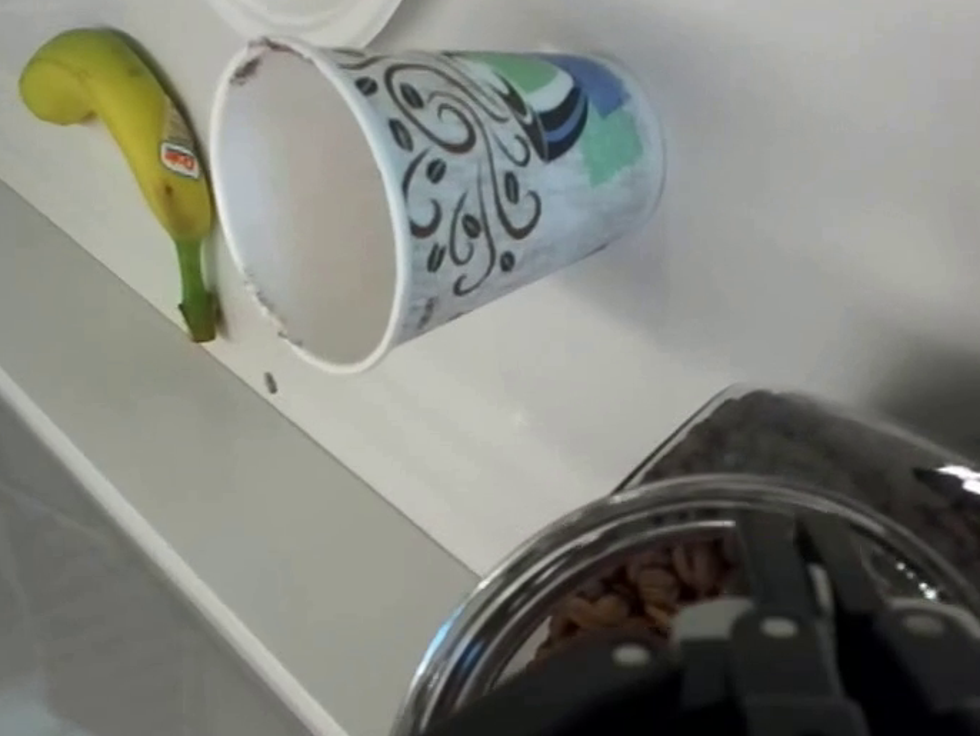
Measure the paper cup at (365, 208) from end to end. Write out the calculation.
Real span ≈ 12.6 cm
Edges: (217, 200), (639, 224)
Span in pixels = √((639 - 217)² + (224 - 200)²) = 423 px
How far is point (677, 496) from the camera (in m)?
0.205
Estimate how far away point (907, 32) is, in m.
0.261
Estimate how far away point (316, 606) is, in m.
0.464
